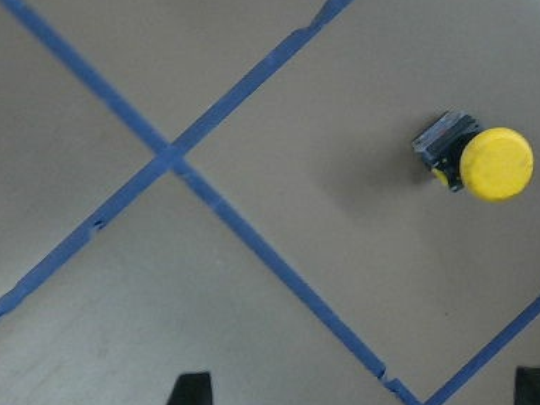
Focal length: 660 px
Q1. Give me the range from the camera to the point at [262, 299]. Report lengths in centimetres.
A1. 40.0

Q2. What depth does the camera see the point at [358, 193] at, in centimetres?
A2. 39.2

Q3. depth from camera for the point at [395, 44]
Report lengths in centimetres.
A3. 37.2

